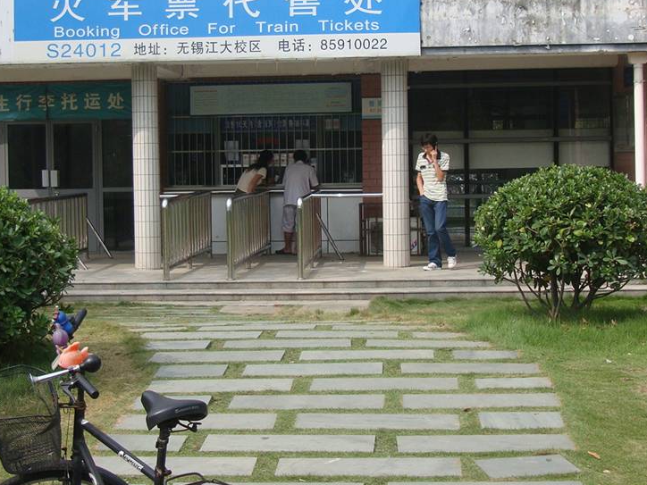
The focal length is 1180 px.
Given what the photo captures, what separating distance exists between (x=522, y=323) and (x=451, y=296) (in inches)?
107

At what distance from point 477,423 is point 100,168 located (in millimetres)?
11162

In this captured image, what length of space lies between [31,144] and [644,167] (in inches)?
351

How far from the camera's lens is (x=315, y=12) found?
14.2 meters

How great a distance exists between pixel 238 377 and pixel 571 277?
312 cm

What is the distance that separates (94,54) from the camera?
1442cm

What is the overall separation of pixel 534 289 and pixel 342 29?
4831 mm

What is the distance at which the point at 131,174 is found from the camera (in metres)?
17.7

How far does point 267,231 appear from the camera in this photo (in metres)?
16.9

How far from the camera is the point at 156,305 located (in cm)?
1336

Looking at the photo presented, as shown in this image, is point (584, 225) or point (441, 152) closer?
point (584, 225)

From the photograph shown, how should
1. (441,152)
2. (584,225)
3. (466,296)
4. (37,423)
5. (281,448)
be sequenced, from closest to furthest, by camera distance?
(37,423), (281,448), (584,225), (466,296), (441,152)

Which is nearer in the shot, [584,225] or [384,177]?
[584,225]

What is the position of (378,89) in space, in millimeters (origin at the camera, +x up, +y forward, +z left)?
(2210, 17045, -790)

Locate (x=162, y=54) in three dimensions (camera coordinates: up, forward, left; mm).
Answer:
(2311, 14373, 1986)

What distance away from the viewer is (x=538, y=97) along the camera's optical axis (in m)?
17.4

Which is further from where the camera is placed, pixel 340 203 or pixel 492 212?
pixel 340 203

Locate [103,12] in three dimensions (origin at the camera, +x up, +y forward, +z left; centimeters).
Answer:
(284, 1434, 272)

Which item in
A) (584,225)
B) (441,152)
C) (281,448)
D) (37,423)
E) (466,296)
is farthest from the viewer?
(441,152)

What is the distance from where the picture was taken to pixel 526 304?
1104 cm

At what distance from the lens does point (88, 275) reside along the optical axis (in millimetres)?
14867

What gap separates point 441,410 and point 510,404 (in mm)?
506

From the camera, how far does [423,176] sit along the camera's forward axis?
14887 millimetres
